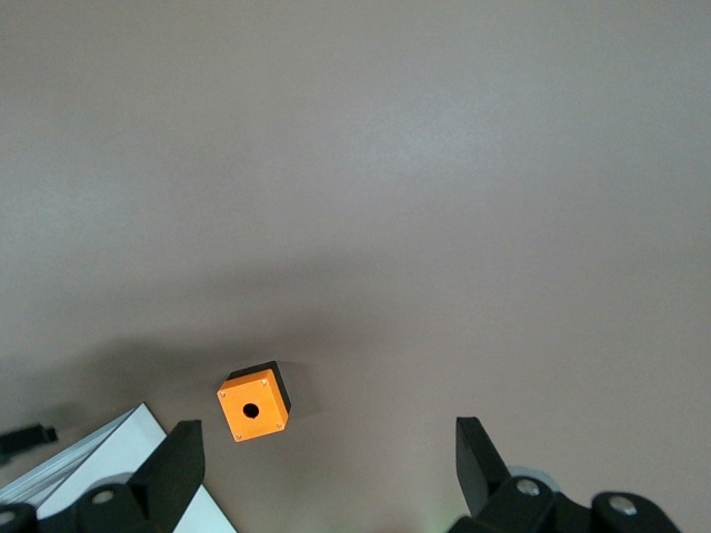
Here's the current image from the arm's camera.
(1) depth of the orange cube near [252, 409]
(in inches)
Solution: Roughly 22.8 inches.
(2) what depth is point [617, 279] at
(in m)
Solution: Approximately 0.599 meters.
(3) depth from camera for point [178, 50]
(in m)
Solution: 0.552 meters or so.
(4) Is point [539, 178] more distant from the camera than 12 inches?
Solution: Yes
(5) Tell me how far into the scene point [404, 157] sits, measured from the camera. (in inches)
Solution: Somewhere near 22.6 inches.
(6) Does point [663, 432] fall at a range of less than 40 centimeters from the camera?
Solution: No
